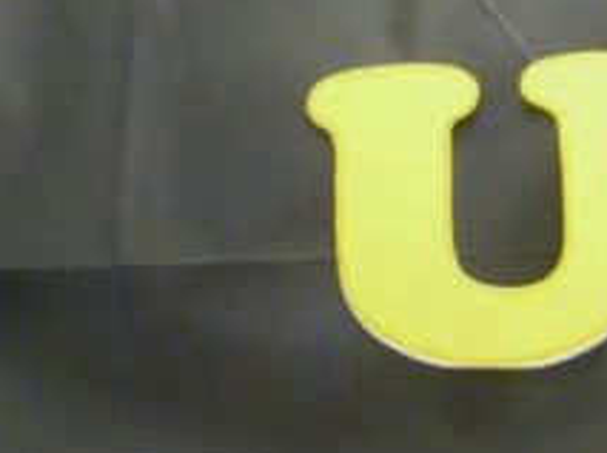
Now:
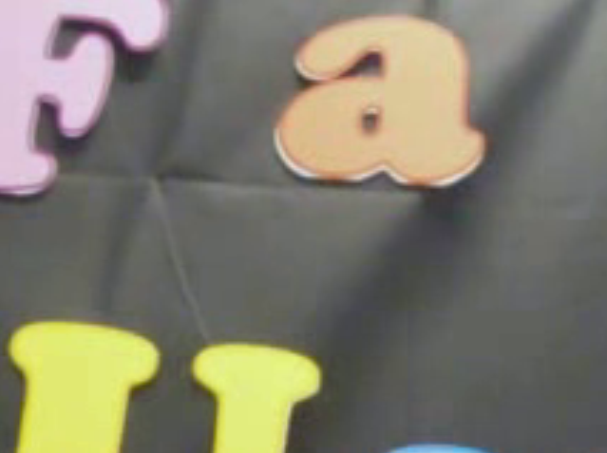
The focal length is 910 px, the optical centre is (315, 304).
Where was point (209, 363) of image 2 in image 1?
[537, 79]
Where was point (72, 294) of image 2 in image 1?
[366, 42]
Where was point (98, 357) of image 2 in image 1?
[409, 97]
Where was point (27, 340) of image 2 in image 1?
[325, 96]
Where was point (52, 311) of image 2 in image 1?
[348, 62]
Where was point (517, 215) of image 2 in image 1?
out of view
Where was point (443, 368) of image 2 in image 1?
out of view
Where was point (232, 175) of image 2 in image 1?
out of view
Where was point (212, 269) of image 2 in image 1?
out of view
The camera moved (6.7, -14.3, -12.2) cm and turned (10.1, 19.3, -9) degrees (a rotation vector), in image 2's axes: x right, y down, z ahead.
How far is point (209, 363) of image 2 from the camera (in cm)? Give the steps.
In image 1: (537, 79)
Lens distortion: too large to triangulate
Depth ≈ 102.3 cm
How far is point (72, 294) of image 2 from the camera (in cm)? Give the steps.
In image 1: (366, 42)
Lens distortion: too large to triangulate
Depth ≈ 107.0 cm
